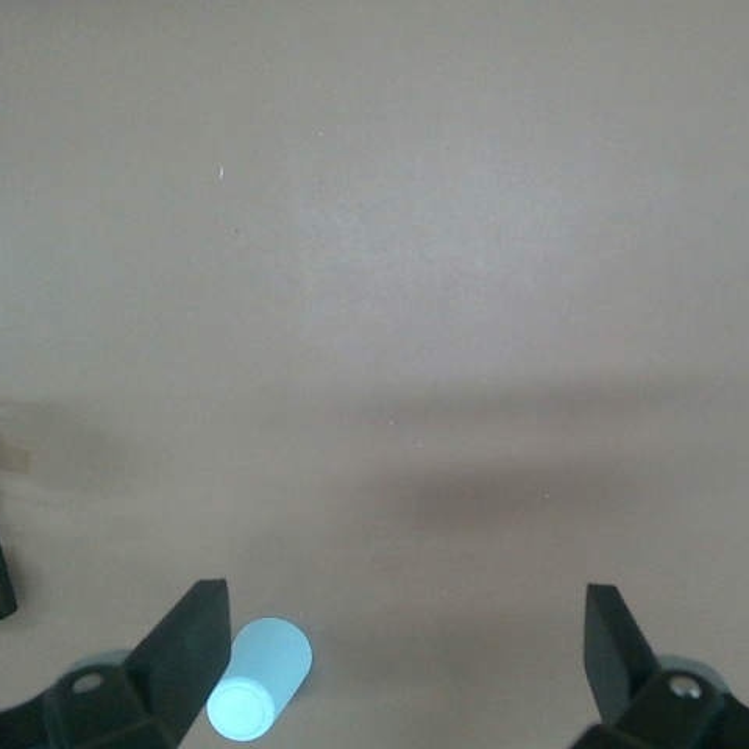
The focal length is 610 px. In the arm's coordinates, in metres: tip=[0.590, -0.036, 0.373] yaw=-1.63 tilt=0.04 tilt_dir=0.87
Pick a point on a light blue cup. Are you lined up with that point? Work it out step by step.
Light blue cup: pixel (259, 682)
Going straight down, the gripper lands at: (451, 405)
Error right in the image ≈ -0.157 m
Error up in the image ≈ -0.215 m
Image right, in the arm's axes = (cos(yaw), sin(yaw)) = (cos(-1.63), sin(-1.63)) = (-0.059, -0.998)
Image up, in the arm's axes = (-sin(yaw), cos(yaw)) = (0.998, -0.059)
Move = error right * image right + error up * image up = -0.157 * (-0.059, -0.998) + (-0.215) * (0.998, -0.059) = (-0.205, 0.169) m
Goal = tip + move = (0.590, -0.036) + (-0.205, 0.169) = (0.385, 0.133) m
Length of the move = sqrt((-0.205)^2 + 0.169^2) = 0.266 m
Lined up (within 0.02 m)? 0.266 >= 0.02, so no
